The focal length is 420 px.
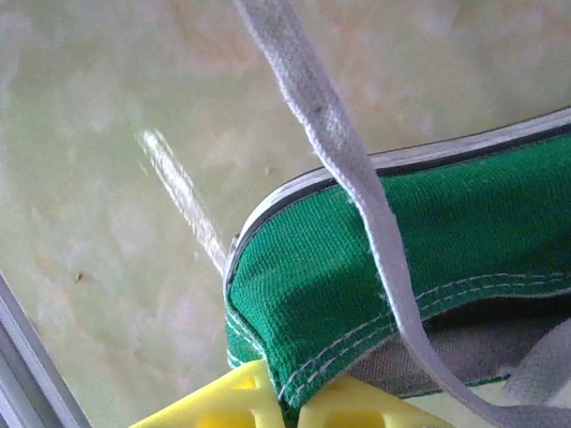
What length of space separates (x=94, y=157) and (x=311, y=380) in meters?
0.153

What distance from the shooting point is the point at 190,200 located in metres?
0.177

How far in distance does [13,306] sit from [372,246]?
20.2 cm

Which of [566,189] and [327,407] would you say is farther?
[566,189]

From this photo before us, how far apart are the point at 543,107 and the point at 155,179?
0.493ft

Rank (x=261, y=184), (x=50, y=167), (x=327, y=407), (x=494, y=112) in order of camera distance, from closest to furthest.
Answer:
1. (x=327, y=407)
2. (x=494, y=112)
3. (x=261, y=184)
4. (x=50, y=167)

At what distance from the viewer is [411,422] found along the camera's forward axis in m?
0.065

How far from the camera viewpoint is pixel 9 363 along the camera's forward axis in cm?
21.3

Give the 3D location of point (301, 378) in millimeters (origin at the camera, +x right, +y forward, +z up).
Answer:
(3, 74, -30)

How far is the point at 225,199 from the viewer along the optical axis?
0.569 ft

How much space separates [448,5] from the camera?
146 millimetres

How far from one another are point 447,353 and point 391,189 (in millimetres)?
40

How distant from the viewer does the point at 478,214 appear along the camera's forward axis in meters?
0.092

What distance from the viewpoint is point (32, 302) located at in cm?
20.4

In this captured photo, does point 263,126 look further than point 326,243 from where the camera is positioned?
Yes

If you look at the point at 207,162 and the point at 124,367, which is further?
the point at 124,367

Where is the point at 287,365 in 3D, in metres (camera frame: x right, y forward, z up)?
(0.000, 0.075, -0.028)

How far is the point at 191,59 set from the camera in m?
0.169

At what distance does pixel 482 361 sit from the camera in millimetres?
96

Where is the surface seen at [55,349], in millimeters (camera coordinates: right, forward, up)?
(-115, 204, -68)

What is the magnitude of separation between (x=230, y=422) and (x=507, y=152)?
3.49 inches

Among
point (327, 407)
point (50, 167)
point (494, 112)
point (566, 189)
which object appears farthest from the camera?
point (50, 167)

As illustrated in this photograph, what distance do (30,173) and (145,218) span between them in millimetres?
63
